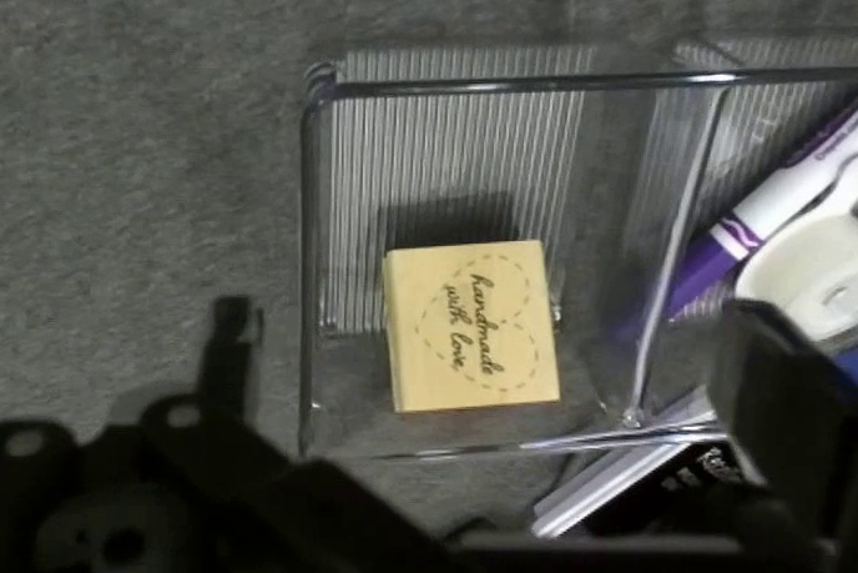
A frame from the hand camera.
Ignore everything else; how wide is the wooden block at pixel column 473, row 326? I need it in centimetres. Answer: 5.5 centimeters
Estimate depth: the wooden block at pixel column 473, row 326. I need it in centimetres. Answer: 29.6 centimeters
